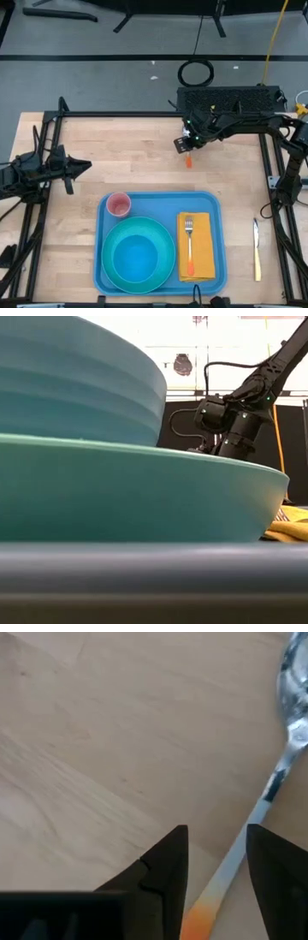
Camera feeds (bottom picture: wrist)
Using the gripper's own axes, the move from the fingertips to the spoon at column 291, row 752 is 1.2 inches right, 1.2 inches up and 0.5 inches forward.
